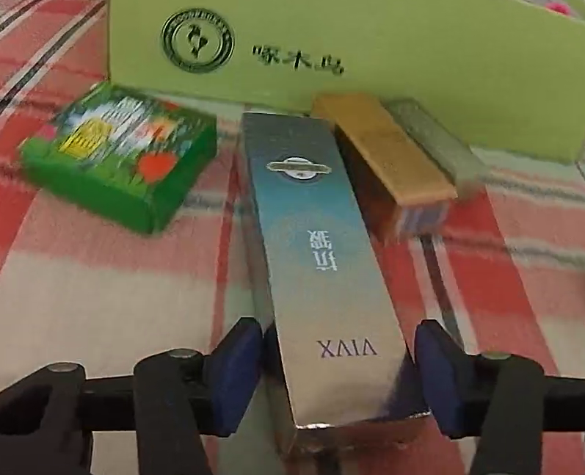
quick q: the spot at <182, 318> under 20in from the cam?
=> Yes
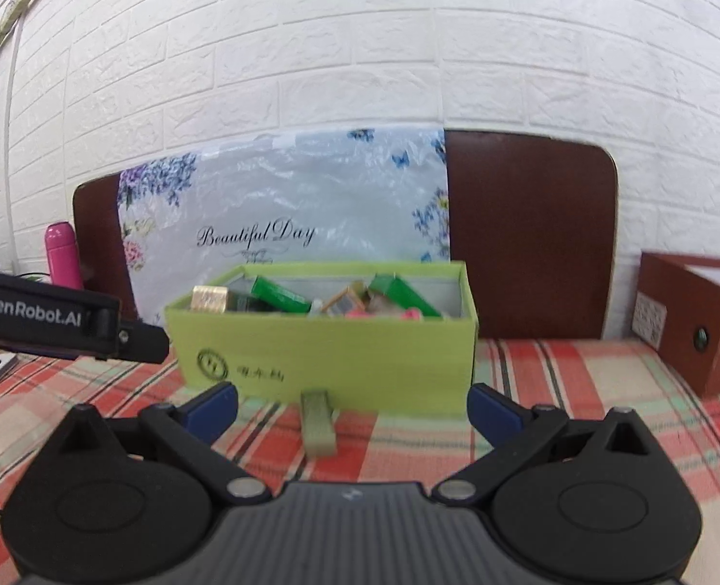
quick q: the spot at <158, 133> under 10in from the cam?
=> No
